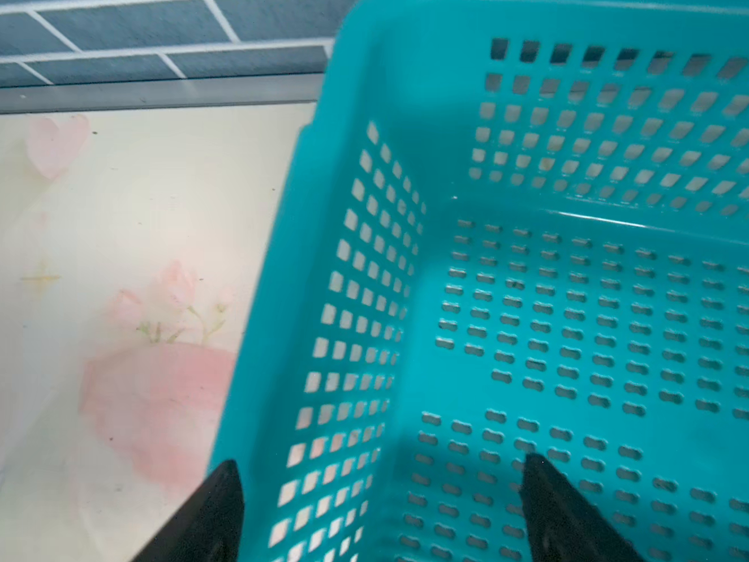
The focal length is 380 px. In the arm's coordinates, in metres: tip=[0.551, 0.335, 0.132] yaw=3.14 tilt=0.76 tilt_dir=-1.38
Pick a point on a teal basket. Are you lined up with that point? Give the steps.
Teal basket: at (588, 262)
Going straight down, the gripper lands at: (410, 421)
Offset right in the image: about 0.095 m
Offset up in the image: about 0.075 m
Image right, in the arm's axes = (cos(yaw), sin(yaw)) = (cos(3.14), sin(3.14)) = (-1.000, 0.002)
Image up, in the arm's axes = (-sin(yaw), cos(yaw)) = (-0.002, -1.000)
Move = offset right * image right + offset up * image up = 0.095 * (-1.000, 0.002) + 0.075 * (-0.002, -1.000) = (-0.095, -0.075) m
Target = tip + move = (0.551, 0.335) + (-0.095, -0.075) = (0.456, 0.260) m
Distance to move = sqrt((-0.095)^2 + (-0.075)^2) = 0.121 m
Lined up (within 0.02 m)? 0.121 >= 0.02, so no
